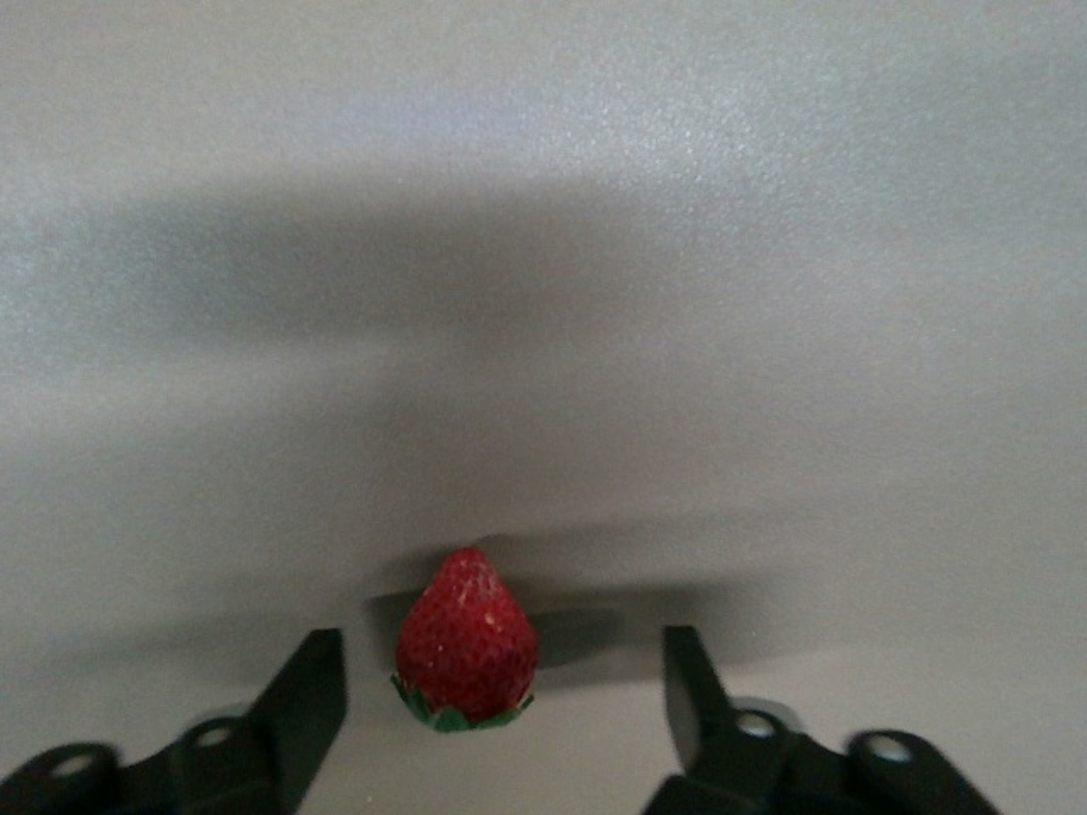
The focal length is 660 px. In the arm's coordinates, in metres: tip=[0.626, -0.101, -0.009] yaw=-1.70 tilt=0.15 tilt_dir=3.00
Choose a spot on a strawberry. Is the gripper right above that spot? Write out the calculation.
Strawberry: at (467, 639)
Spot straight below the gripper: (504, 649)
Error right in the image: about -0.006 m
Error up in the image: about 0.019 m
Image right, in the arm's axes = (cos(yaw), sin(yaw)) = (cos(-1.70), sin(-1.70)) = (-0.129, -0.992)
Image up, in the arm's axes = (-sin(yaw), cos(yaw)) = (0.992, -0.129)
Move = error right * image right + error up * image up = -0.006 * (-0.129, -0.992) + 0.019 * (0.992, -0.129) = (0.020, 0.004) m
Goal = tip + move = (0.626, -0.101) + (0.020, 0.004) = (0.646, -0.097) m
Distance to move = sqrt(0.020^2 + 0.004^2) = 0.02040 m
Lined up (within 0.02 m)? 0.02040 >= 0.02, so no
